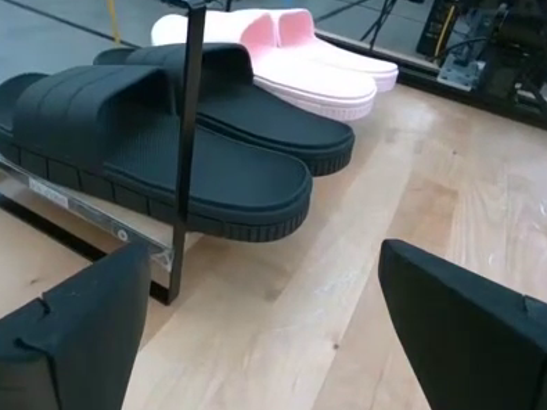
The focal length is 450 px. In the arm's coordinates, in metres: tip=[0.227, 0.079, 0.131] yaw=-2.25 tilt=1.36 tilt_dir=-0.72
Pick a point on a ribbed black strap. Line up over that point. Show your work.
Ribbed black strap: at (67, 105)
Where the gripper would land: below the picture
Error right in the picture ≈ -0.101 m
Error up in the picture ≈ 0.167 m
Picture right, in the arm's axes = (cos(yaw), sin(yaw)) = (cos(-2.25), sin(-2.25)) = (-0.628, -0.778)
Picture up, in the arm's axes = (-sin(yaw), cos(yaw)) = (0.778, -0.628)
Move = error right × picture right + error up × picture up = -0.101 × (-0.628, -0.778) + 0.167 × (0.778, -0.628) = (0.193, -0.026) m
Goal = tip + move = (0.227, 0.079) + (0.193, -0.026) = (0.420, 0.053) m
Distance to move = √(0.193² + (-0.026)²) = 0.195 m
Already lined up (within 0.02 m)? 0.195 ≥ 0.02, so no
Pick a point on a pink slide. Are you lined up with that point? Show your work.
Pink slide: at (328, 90)
Where the gripper would land: below the picture
Error right in the picture ≈ 0.092 m
Error up in the picture ≈ 0.317 m
Picture right, in the arm's axes = (cos(yaw), sin(yaw)) = (cos(-2.25), sin(-2.25)) = (-0.628, -0.778)
Picture up, in the arm's axes = (-sin(yaw), cos(yaw)) = (0.778, -0.628)
Move = error right × picture right + error up × picture up = 0.092 × (-0.628, -0.778) + 0.317 × (0.778, -0.628) = (0.189, -0.271) m
Goal = tip + move = (0.227, 0.079) + (0.189, -0.271) = (0.416, -0.192) m
Distance to move = √(0.189² + (-0.271)²) = 0.330 m
Lined up (within 0.02 m)? 0.330 ≥ 0.02, so no
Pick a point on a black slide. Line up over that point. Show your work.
Black slide: at (243, 112)
Where the gripper would land: below the picture
Error right in the picture ≈ 0.010 m
Error up in the picture ≈ 0.244 m
Picture right, in the arm's axes = (cos(yaw), sin(yaw)) = (cos(-2.25), sin(-2.25)) = (-0.628, -0.778)
Picture up, in the arm's axes = (-sin(yaw), cos(yaw)) = (0.778, -0.628)
Move = error right × picture right + error up × picture up = 0.010 × (-0.628, -0.778) + 0.244 × (0.778, -0.628) = (0.184, -0.161) m
Goal = tip + move = (0.227, 0.079) + (0.184, -0.161) = (0.411, -0.082) m
Distance to move = √(0.184² + (-0.161)²) = 0.244 m
Already lined up (within 0.02 m)? 0.244 ≥ 0.02, so no
